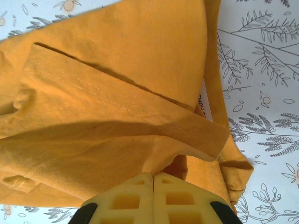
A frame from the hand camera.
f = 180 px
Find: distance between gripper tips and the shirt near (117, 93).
9 cm.
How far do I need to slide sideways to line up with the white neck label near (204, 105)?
Right 5 cm.
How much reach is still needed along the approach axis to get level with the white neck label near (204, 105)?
8 cm.
